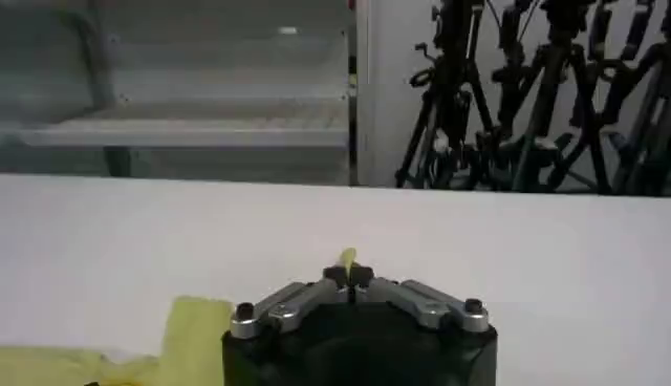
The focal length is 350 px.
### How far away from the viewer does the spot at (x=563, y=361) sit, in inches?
Maybe 6.7 in.

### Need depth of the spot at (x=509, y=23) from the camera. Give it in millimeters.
Estimated at 803 mm.

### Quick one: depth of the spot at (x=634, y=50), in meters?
Its depth is about 0.950 m.

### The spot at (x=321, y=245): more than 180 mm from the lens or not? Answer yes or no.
yes

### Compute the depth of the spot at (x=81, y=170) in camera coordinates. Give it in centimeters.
Close to 117.6 cm.

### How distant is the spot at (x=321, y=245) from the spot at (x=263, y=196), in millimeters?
approx 113 mm

